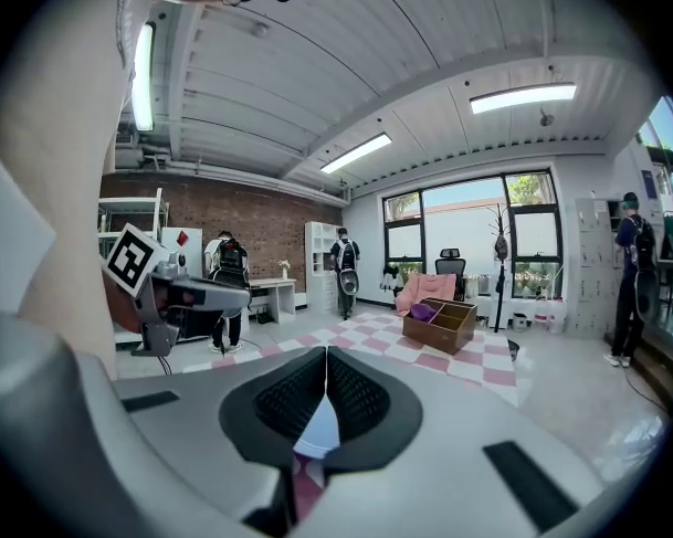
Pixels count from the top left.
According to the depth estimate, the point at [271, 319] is 2.82 metres from the camera.
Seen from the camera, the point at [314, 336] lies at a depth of 0.57 metres.
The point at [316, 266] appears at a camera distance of 3.67 metres.
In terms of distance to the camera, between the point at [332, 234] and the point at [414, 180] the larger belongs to the point at [332, 234].
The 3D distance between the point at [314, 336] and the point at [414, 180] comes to 3.64 metres.
